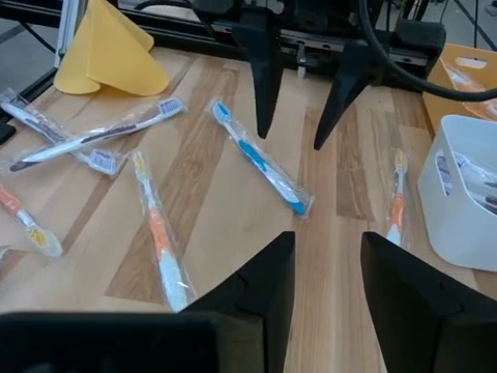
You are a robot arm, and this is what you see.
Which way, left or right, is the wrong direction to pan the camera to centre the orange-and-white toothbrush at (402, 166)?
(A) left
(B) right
(A) left
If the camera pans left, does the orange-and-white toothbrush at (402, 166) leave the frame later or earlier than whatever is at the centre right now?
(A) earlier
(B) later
(A) earlier
